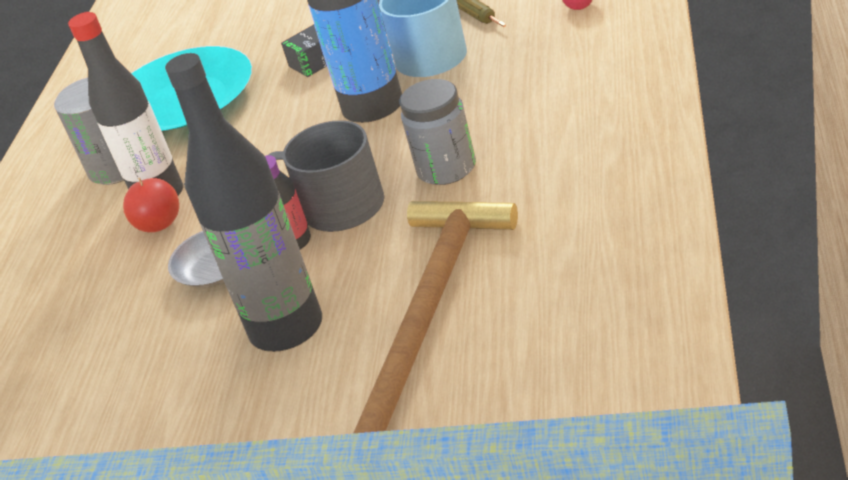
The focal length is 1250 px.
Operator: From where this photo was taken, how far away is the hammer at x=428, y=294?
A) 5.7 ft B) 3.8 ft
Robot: B) 3.8 ft
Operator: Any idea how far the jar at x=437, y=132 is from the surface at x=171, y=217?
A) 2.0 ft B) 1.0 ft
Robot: B) 1.0 ft
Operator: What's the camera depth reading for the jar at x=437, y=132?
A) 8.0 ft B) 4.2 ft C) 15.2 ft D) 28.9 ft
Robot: B) 4.2 ft
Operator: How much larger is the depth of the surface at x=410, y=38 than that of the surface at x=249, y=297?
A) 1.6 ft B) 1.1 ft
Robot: B) 1.1 ft
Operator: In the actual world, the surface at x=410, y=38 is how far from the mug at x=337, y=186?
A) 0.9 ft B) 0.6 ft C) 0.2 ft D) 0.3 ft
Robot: A) 0.9 ft
